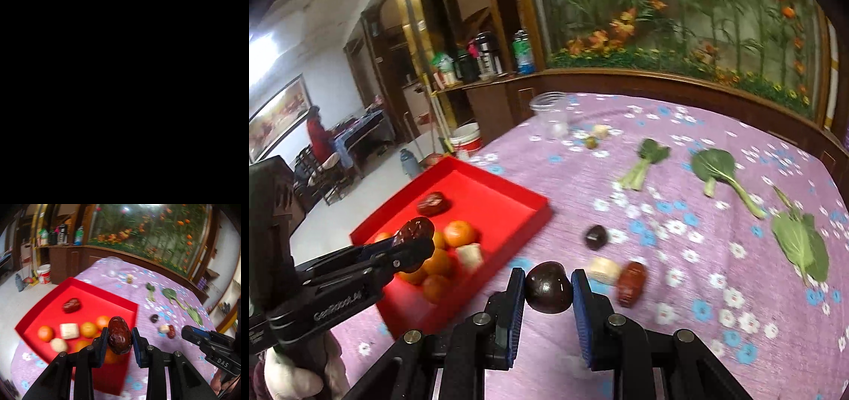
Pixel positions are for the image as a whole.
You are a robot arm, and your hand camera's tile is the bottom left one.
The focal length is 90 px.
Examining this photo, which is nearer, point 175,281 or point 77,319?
point 77,319

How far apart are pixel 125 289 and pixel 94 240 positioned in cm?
126.6

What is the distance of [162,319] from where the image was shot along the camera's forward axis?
0.969 ft

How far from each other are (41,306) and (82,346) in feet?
0.50

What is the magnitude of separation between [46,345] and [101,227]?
150.4 centimetres

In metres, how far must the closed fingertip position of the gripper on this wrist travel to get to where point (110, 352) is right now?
0.05

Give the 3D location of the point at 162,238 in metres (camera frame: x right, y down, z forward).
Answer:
(0.633, -0.994, 0.999)

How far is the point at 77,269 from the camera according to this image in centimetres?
134.5

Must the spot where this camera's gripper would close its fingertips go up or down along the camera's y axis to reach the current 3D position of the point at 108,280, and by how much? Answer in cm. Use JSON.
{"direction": "up", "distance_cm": 14.6}

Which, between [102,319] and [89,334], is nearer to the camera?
[89,334]

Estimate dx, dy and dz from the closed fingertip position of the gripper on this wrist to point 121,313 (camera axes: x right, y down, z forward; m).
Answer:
(0.003, -0.014, 0.135)

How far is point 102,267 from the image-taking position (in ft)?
1.57

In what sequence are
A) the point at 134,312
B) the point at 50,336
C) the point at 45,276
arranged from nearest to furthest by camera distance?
the point at 50,336 → the point at 134,312 → the point at 45,276

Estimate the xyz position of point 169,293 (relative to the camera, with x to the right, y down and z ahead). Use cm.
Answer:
(26.4, -6.6, 44.9)

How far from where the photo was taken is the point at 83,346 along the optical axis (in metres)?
0.14

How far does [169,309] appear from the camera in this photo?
35.4cm

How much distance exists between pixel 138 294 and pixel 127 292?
48 millimetres

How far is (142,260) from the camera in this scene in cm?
119.0

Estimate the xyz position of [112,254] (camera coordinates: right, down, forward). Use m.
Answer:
(-0.114, -0.732, 1.176)

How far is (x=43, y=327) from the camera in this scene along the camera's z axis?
5.09 inches

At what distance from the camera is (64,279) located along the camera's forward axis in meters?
1.33

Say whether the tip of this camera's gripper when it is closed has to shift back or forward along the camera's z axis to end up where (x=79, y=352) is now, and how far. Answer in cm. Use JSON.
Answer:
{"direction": "back", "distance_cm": 6.1}

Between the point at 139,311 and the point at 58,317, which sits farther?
the point at 139,311

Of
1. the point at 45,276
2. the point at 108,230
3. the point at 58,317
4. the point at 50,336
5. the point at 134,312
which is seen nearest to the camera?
the point at 50,336

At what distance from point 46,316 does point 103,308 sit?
0.16 meters

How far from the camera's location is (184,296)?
539 mm

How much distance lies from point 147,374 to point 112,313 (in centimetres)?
18.3
